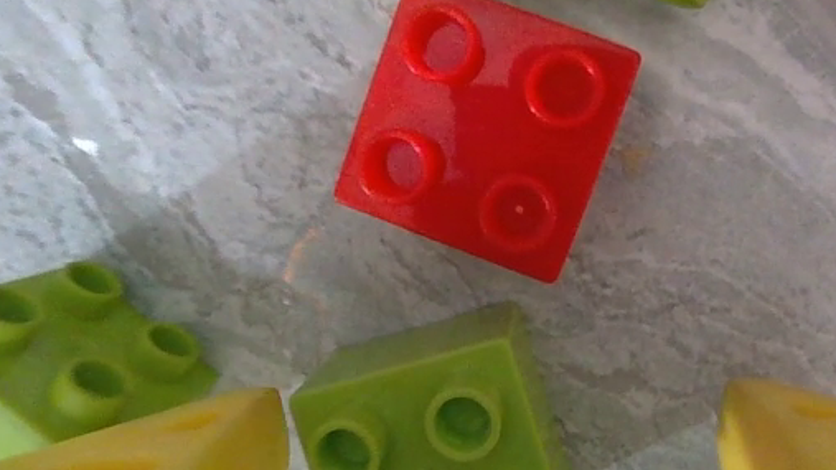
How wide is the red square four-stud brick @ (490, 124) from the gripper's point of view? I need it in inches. 1.2 inches
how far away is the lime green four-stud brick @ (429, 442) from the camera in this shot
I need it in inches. 3.3 inches
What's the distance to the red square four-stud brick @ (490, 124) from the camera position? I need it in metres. 0.080 metres
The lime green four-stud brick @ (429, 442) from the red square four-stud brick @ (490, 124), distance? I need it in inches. 1.7 inches
